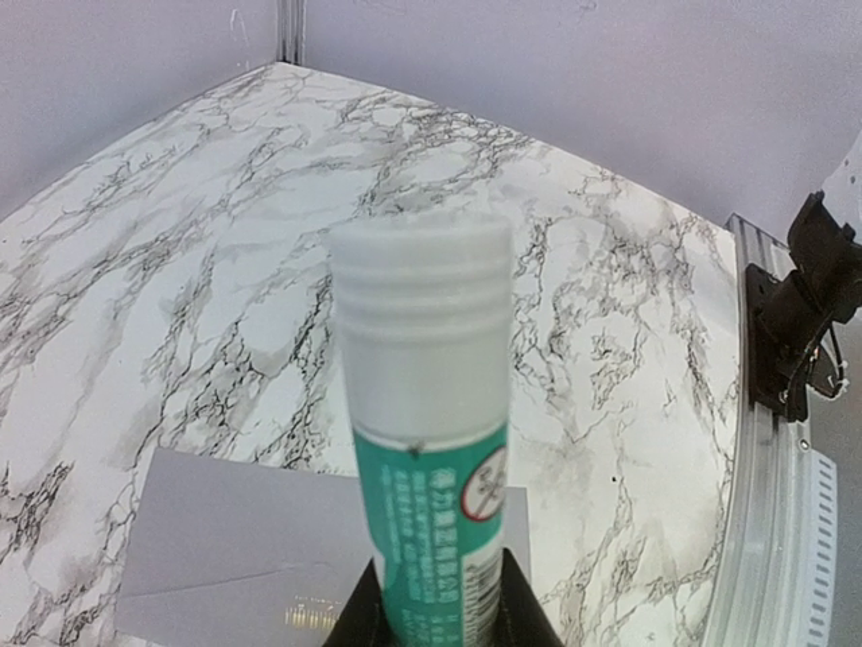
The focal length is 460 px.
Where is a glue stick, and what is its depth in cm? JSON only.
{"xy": [420, 283], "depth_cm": 4.1}
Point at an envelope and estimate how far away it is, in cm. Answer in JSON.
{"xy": [247, 553], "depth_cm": 20.3}
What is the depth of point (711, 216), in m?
0.534
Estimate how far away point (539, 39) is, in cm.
48.5
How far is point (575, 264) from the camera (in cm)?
37.9
